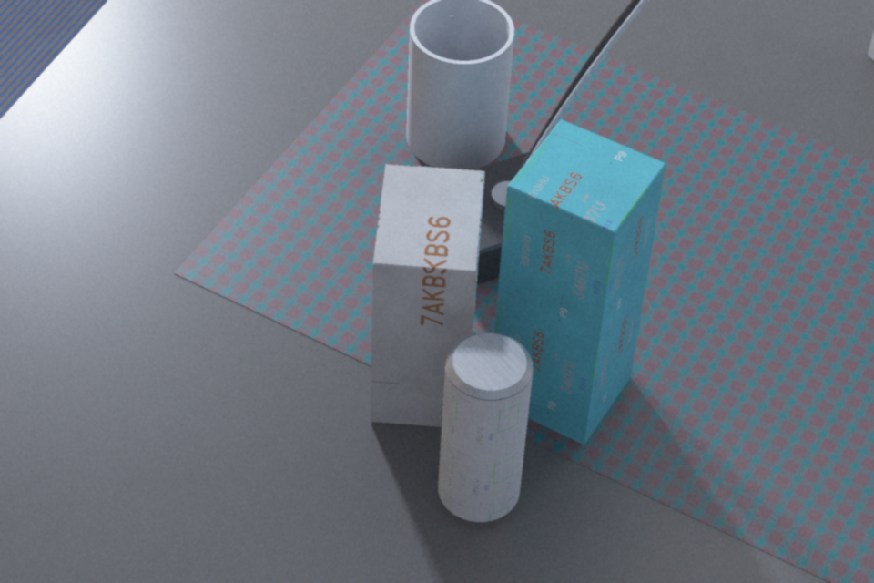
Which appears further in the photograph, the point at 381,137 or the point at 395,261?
the point at 381,137

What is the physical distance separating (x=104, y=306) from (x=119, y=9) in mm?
318

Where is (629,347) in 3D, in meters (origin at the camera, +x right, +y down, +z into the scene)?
(0.129, 0.037, 1.384)

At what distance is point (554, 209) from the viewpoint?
48.95 inches

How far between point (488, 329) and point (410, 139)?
188 mm

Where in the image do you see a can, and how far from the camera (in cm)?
(483, 426), 125.9 cm

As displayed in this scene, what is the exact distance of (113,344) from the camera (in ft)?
4.682

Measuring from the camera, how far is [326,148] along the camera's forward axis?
5.125ft

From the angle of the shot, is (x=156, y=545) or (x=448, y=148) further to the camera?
(x=448, y=148)

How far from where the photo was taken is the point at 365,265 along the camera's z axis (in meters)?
1.484

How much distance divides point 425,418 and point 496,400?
149 millimetres

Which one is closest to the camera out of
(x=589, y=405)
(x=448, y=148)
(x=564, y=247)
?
(x=564, y=247)

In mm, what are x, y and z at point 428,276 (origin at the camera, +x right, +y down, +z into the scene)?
(-5, -9, 1277)

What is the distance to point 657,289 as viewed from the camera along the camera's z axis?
1.479 m

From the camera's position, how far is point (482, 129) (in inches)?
60.07

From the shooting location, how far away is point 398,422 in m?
1.387

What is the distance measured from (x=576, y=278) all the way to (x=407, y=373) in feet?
0.467

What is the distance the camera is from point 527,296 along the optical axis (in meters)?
1.311
